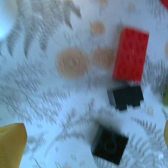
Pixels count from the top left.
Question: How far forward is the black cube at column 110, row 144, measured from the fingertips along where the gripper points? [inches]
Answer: 1.8 in.

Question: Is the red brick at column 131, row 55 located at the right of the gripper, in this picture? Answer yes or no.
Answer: Yes.

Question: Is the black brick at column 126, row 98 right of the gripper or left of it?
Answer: Right.

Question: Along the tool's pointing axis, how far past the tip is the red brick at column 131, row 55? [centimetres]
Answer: 10.6 cm.

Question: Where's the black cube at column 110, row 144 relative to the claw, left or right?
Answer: Right.

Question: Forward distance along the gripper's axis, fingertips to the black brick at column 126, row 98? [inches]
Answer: 2.7 in.

